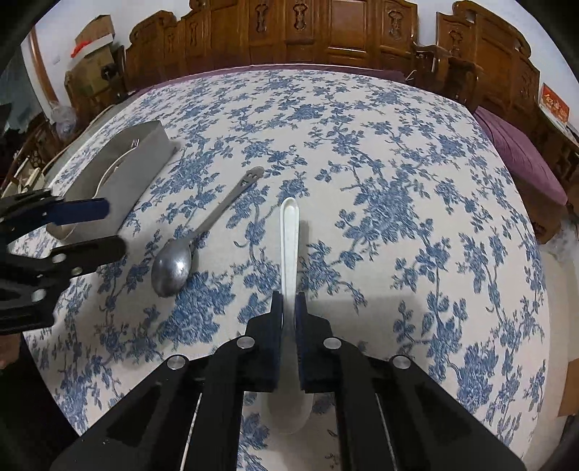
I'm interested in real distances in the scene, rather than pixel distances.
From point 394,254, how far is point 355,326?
67 millimetres

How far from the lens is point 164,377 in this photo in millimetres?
56

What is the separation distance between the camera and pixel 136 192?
227 mm

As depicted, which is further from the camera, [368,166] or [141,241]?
[368,166]

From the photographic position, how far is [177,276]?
169 millimetres

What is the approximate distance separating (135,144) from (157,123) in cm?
8.3

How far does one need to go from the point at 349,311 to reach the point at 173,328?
13.5cm

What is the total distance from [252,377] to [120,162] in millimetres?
394

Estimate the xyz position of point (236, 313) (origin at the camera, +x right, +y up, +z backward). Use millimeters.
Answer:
(-38, -50, -154)

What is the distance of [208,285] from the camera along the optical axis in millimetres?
167

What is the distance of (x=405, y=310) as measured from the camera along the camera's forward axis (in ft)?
0.469

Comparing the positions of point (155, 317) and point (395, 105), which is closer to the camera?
point (155, 317)

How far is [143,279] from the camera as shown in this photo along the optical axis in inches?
6.84

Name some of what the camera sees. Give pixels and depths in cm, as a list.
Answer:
- tray [144, 163]: 22.6 cm
- white ceramic spoon [289, 232]: 15.4 cm

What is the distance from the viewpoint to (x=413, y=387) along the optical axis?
0.170 ft

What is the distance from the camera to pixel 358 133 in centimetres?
26.3

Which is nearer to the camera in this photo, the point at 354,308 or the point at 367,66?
the point at 354,308

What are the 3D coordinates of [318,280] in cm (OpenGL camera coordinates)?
(2.3, -2.6, -16.2)
